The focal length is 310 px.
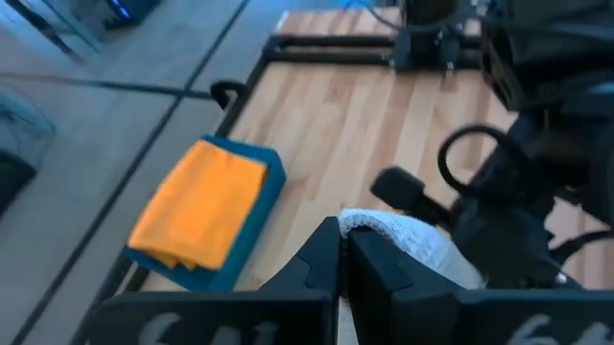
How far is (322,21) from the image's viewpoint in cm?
78.3

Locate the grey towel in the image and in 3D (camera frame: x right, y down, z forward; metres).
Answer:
(376,227), at (0.020, 0.016, 0.093)

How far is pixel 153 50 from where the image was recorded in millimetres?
2678

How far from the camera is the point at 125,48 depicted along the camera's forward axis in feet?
9.323

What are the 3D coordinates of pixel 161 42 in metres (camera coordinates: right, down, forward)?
(-1.300, -1.171, 2.707)

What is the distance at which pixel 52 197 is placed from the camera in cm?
208.4

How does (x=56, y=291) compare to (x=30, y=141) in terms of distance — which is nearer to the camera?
(x=56, y=291)

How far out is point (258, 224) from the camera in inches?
20.36

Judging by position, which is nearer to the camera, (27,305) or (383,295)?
(383,295)

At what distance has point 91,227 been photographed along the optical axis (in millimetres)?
1843

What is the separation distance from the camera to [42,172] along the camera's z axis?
7.417 ft

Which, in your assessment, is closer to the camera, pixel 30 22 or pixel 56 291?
pixel 56 291

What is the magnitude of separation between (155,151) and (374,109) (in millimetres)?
1813

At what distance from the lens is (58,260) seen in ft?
5.890

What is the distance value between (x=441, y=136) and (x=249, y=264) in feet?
1.270

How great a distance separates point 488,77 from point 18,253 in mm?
2628

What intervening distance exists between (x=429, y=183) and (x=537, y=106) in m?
0.296

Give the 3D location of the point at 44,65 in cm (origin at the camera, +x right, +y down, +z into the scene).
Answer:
(-267.8, -111.4, 310.5)
